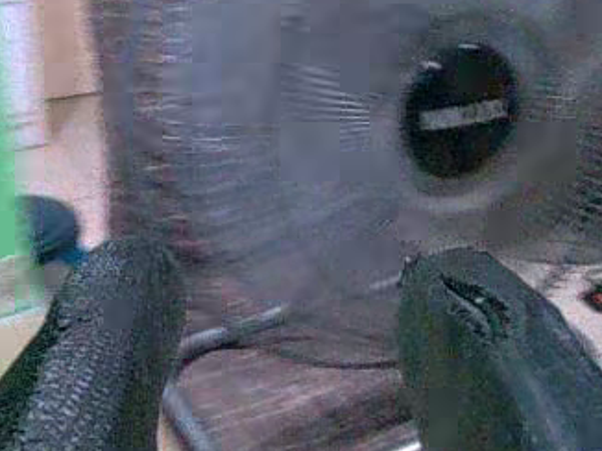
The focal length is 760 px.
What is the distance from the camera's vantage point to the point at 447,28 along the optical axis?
0.491m

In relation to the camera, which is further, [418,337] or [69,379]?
[418,337]

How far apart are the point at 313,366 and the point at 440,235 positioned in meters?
0.211

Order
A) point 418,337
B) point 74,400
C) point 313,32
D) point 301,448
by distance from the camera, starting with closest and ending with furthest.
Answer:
point 74,400 < point 418,337 < point 313,32 < point 301,448

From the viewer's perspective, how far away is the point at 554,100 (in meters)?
0.541

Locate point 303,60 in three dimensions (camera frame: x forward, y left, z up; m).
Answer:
(0.475, -0.001, 0.104)

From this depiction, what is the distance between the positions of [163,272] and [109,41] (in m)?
0.680

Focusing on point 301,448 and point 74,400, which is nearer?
point 74,400

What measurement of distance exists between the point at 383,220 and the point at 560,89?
0.504 ft

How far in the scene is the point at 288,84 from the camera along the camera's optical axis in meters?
0.479

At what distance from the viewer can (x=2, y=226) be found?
1.039 ft

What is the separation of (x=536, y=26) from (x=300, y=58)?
0.545 ft

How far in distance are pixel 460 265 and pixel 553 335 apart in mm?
17

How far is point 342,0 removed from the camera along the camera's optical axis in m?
0.468

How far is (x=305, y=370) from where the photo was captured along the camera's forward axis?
69.0 centimetres

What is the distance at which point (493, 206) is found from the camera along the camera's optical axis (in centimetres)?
55.1

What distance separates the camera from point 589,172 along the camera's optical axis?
1.898ft

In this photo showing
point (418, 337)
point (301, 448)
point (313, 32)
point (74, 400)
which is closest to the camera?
point (74, 400)

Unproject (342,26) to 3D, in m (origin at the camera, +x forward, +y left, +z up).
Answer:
(0.472, -0.025, 0.124)

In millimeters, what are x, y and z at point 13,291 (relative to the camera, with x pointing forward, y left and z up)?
(333, 131, -30)

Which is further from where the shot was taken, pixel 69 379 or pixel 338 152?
pixel 338 152

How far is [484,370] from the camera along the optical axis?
74 mm

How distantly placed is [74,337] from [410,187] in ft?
1.511
